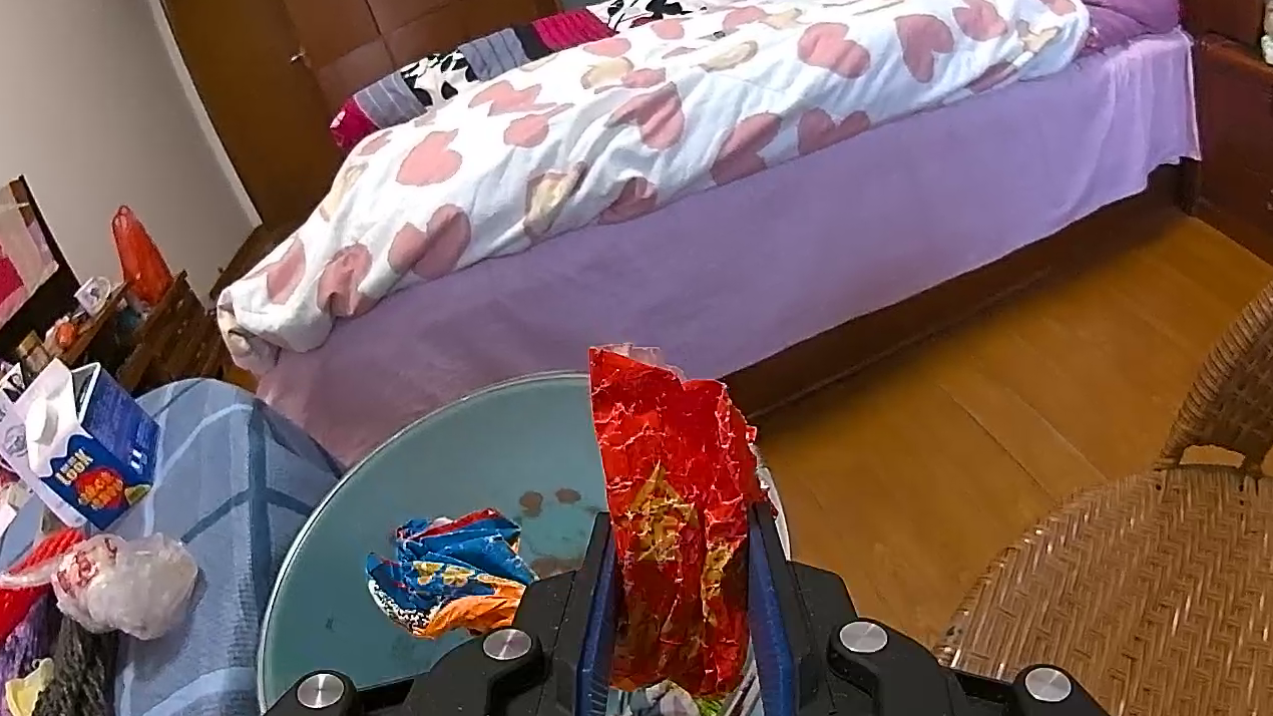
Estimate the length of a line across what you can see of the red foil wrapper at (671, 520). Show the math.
Physical size: about 2.4 cm
Edge pixels: (613, 524), (747, 515)
Apparent size = sqrt((747 - 613)^2 + (524 - 515)^2) = 134 px
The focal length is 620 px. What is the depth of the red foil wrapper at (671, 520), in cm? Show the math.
Depth = focal length * physical size / apparent size = 620 * 2.4 / 134 = 11.1 cm
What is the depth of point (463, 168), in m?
0.721
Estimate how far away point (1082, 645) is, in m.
0.277
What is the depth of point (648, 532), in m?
0.107
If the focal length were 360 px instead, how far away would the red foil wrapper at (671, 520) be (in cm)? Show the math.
Depth = focal length * physical size / apparent size = 360 * 2.4 / 134 = 6.4 cm
